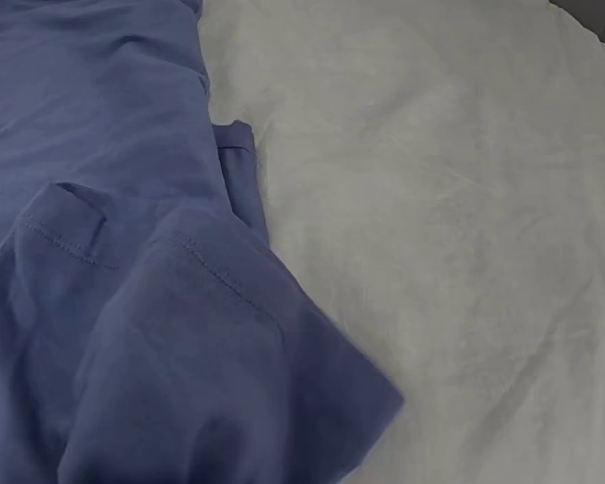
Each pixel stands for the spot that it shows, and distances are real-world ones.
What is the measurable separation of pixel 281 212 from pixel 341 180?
0.038m

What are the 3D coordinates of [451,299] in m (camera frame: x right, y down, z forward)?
(0.065, 0.021, 0.165)

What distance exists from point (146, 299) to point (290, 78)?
0.608ft

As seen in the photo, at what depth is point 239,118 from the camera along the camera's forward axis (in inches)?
8.18

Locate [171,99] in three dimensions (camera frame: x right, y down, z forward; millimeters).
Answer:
(-59, -73, 184)

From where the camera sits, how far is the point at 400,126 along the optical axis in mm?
231

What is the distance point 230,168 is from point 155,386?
105 millimetres

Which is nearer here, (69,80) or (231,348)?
(231,348)

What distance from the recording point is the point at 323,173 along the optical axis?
7.54 inches

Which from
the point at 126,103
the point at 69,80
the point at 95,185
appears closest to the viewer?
the point at 95,185

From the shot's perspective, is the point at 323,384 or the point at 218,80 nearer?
the point at 323,384

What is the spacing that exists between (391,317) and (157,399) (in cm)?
9.5

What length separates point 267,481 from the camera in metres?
0.103

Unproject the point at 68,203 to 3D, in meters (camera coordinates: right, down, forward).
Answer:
(-0.085, -0.018, 0.128)

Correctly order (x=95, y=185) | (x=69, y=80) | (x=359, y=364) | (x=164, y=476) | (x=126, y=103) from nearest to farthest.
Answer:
(x=164, y=476) < (x=359, y=364) < (x=95, y=185) < (x=126, y=103) < (x=69, y=80)

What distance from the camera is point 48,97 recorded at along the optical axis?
20.2 cm

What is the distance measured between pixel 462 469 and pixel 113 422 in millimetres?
123

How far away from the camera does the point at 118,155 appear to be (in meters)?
0.163

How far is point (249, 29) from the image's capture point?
280 mm

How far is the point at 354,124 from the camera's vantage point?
22.2 centimetres

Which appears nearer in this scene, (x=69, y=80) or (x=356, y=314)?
(x=356, y=314)

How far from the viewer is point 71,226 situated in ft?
0.411

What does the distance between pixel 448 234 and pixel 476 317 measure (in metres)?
0.042
